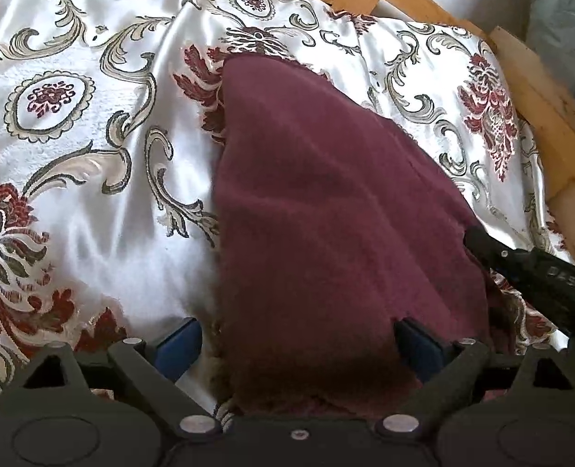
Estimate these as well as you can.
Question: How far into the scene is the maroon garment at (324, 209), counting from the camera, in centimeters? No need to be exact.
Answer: Approx. 18cm.

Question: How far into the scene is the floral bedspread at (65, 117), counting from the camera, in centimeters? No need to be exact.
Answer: Approx. 19cm.

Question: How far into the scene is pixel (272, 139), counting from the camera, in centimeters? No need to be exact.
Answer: Approx. 20cm.

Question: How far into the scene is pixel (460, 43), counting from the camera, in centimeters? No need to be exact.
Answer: Approx. 42cm.

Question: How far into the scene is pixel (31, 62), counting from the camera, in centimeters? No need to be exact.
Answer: Approx. 19cm.

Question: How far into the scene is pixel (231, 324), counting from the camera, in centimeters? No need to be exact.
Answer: Approx. 15cm.

